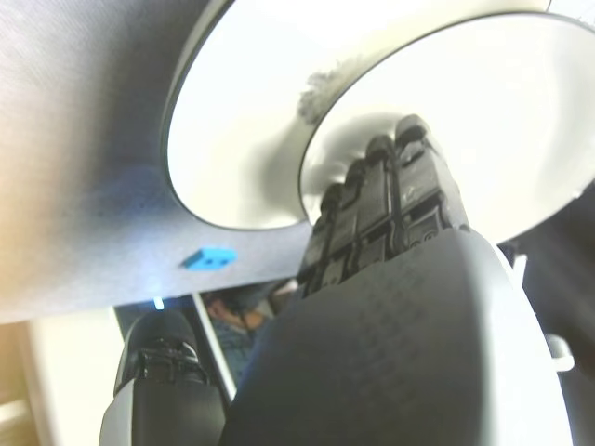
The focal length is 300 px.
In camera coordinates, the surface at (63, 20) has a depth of 8 centimeters.
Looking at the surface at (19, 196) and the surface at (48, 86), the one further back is the surface at (19, 196).
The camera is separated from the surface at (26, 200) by 13 centimeters.
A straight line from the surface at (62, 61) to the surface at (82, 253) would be 13 centimeters long.
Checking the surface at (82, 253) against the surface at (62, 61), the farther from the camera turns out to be the surface at (82, 253).
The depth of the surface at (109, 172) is 14 centimeters.
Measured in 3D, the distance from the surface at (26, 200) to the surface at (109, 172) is 4 centimeters.
